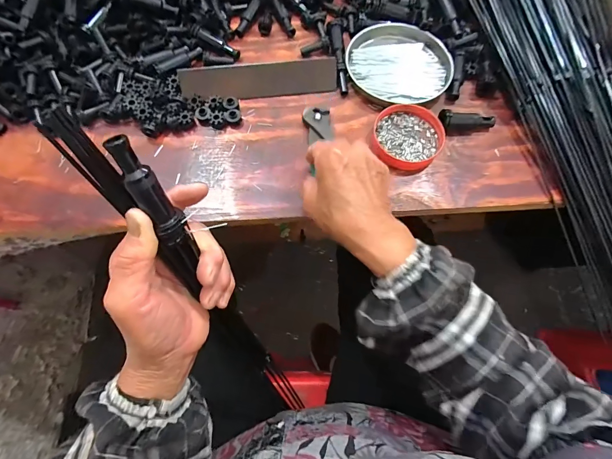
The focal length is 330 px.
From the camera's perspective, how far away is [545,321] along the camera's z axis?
3.485ft

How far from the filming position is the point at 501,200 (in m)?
0.367

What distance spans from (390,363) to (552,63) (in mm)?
433

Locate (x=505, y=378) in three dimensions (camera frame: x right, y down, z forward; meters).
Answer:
(0.148, 0.110, 0.243)

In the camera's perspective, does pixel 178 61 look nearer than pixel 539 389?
No

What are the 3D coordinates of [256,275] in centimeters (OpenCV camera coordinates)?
(-17.2, 16.1, 113.8)

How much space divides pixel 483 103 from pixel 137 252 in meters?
0.439

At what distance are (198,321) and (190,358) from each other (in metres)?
0.030

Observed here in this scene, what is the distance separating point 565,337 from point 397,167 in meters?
0.967

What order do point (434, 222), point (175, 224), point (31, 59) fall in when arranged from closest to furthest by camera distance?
point (175, 224) < point (31, 59) < point (434, 222)

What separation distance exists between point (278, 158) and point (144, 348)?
243 mm

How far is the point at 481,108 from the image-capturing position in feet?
1.366

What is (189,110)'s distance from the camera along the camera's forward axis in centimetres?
39.0

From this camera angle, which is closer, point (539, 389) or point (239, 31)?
point (539, 389)

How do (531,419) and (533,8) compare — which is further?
(533,8)

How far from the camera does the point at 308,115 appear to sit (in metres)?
0.389

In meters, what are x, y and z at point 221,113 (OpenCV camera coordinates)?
(-0.100, -0.138, 0.391)

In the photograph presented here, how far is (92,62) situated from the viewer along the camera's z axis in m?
0.406

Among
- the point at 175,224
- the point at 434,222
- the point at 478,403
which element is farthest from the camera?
the point at 434,222

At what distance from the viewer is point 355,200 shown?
27.5cm

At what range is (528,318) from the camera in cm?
111.7

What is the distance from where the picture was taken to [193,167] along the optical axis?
37.3 cm

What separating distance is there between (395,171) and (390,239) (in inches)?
5.12
